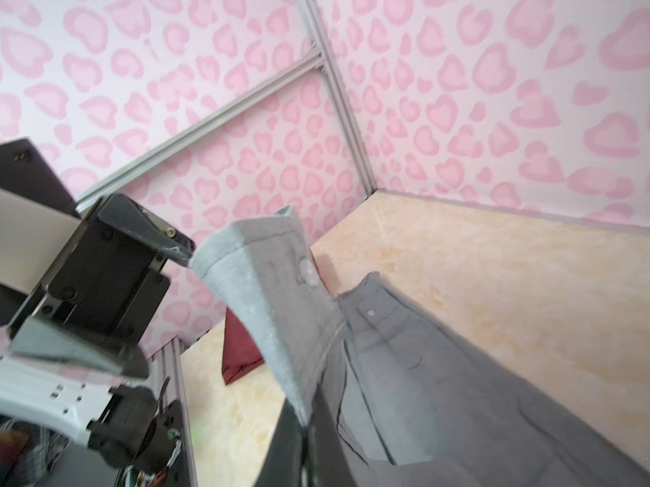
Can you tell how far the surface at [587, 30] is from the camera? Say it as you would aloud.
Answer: Thirty-eight centimetres
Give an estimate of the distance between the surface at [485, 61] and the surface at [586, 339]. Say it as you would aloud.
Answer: Forty-two centimetres
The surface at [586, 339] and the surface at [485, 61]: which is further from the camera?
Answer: The surface at [485, 61]
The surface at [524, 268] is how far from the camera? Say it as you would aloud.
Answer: Forty-six centimetres
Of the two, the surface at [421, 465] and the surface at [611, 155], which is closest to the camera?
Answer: The surface at [421, 465]
